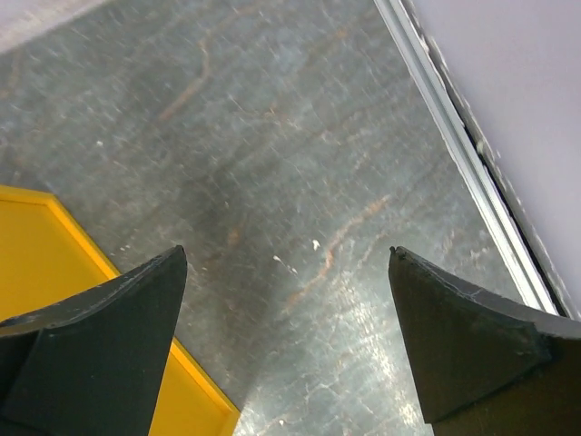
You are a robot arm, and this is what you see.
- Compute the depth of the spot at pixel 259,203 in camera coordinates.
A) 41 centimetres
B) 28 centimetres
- A
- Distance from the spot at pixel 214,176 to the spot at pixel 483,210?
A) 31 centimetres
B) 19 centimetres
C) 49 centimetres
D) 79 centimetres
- A
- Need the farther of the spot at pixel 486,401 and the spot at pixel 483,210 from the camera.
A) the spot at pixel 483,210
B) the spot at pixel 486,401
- A
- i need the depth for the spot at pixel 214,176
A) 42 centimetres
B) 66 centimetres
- A
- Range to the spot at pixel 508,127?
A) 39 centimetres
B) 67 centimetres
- A
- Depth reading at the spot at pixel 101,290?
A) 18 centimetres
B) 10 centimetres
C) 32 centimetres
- B
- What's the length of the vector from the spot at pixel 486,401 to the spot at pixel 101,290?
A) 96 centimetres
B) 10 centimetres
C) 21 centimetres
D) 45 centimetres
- B
